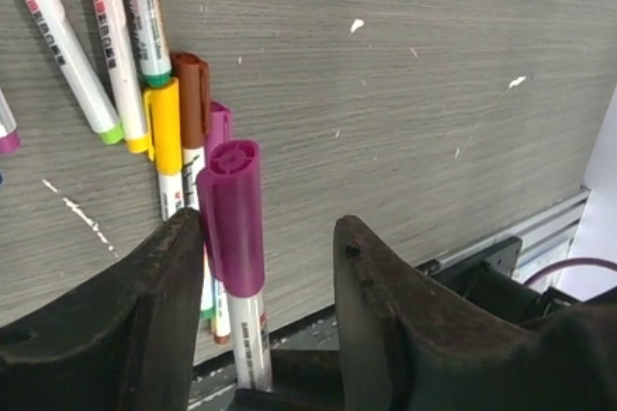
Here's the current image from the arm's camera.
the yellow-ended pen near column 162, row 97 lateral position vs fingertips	4.3 cm left
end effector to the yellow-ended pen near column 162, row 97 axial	9.0 cm
